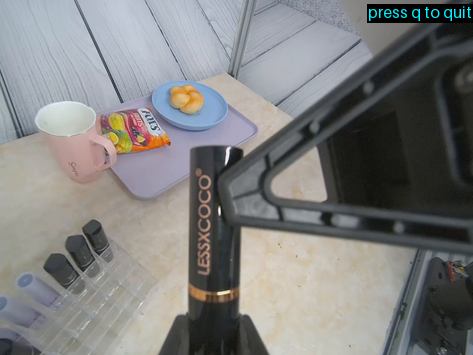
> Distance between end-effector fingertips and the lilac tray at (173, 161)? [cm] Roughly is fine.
Approximately 38 centimetres.
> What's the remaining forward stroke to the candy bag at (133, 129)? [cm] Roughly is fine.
Approximately 39 centimetres.
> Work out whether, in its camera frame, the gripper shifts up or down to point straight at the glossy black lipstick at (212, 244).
Up.
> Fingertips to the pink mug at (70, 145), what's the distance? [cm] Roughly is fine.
Approximately 33 centimetres.
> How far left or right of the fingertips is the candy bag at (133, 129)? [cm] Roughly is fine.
15 centimetres left.
